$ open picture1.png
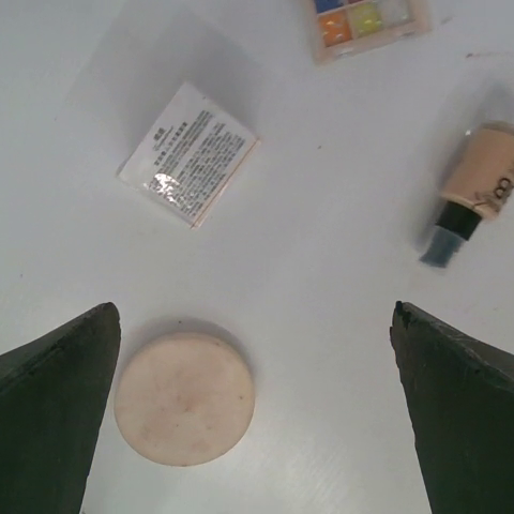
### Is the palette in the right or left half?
Right

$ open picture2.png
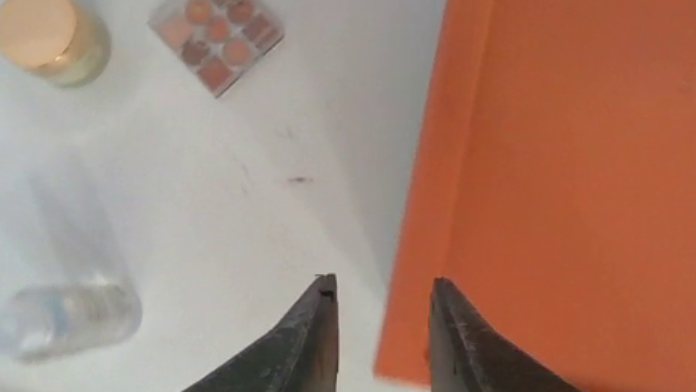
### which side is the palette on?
Left

